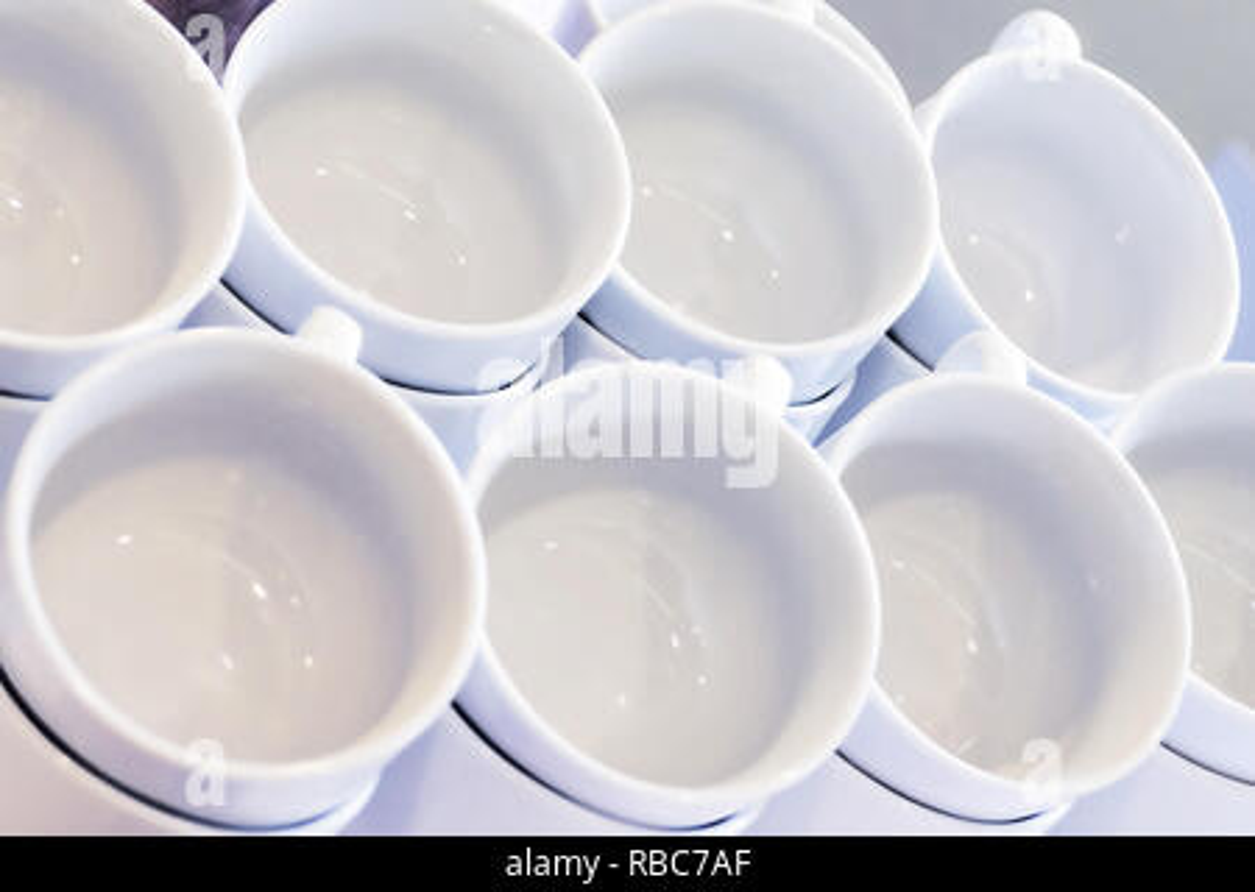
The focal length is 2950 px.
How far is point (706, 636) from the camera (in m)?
0.571
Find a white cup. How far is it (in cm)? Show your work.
Pixel: (1010, 592)
Edge pixels: (960, 341), (1044, 809)
Apparent size = √((1044 − 960)² + (809 − 341)²) = 475 px
Actual size ≈ 9.5 cm
Distance = focal length × actual size ÷ apparent size = 2950 × 9.5 ÷ 475 = 59.0 cm
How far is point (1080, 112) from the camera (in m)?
0.673
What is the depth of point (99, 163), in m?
0.559
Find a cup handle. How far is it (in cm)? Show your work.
Pixel: (985, 358)
Edge pixels: (946, 352), (1027, 366)
Apparent size = √((1027 − 946)² + (366 − 352)²) = 82 px
Actual size ≈ 1.7 cm
Distance = focal length × actual size ÷ apparent size = 2950 × 1.7 ÷ 82 = 61.2 cm
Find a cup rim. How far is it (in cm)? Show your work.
Pixel: (598, 767)
Edge pixels: (603, 366), (732, 812)
Apparent size = √((732 − 603)² + (812 − 366)²) = 464 px
Actual size ≈ 8.0 cm
Distance = focal length × actual size ÷ apparent size = 2950 × 8.0 ÷ 464 = 50.9 cm
